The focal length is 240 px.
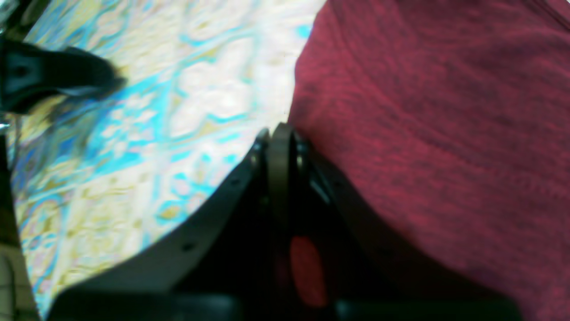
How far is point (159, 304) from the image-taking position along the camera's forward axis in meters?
0.037

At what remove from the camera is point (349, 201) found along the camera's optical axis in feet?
0.247

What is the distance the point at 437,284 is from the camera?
4.7 centimetres

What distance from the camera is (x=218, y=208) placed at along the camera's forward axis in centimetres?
7.2

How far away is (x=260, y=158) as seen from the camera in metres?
0.097

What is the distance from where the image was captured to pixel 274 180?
0.095 metres

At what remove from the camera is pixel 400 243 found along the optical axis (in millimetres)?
59

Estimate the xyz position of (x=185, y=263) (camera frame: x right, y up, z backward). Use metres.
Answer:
(-0.021, -0.021, -0.051)

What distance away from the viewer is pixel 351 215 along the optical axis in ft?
0.226

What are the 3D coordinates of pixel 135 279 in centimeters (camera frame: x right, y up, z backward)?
(-2.9, -2.3, -4.7)

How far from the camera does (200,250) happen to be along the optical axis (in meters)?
0.055
